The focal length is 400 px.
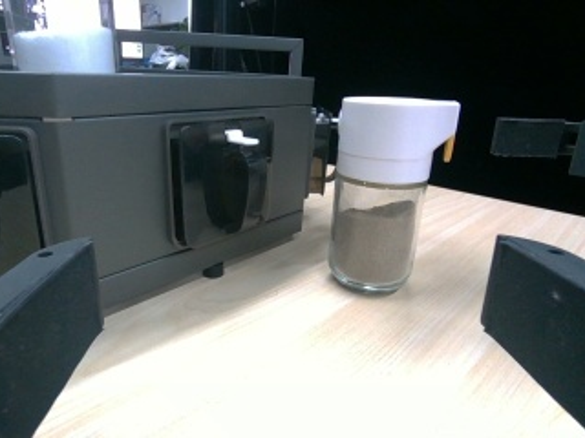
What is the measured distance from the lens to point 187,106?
22.7 cm

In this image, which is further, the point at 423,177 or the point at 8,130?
the point at 423,177

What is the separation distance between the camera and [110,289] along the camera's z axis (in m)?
0.22

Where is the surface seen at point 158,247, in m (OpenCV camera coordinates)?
(-0.083, 0.018, 0.240)

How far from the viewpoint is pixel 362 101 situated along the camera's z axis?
233mm

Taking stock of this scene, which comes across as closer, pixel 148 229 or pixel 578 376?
pixel 578 376

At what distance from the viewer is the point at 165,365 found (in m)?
0.19

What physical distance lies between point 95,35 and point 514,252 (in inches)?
9.16

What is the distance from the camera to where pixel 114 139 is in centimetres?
19.7

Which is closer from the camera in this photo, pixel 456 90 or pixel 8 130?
pixel 8 130

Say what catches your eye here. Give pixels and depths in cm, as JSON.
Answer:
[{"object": "grey six-sided tray rack", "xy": [90, 174], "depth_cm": 19.2}, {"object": "white cap", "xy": [388, 135], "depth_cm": 22.8}]

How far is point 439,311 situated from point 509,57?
858mm

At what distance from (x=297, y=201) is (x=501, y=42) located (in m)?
0.82

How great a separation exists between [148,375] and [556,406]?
0.19 metres

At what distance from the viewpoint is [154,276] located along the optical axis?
0.24m

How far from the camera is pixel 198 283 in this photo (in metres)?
0.28

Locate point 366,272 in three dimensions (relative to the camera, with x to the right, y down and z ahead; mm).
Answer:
(48, 36, 267)

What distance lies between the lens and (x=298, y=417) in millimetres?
172
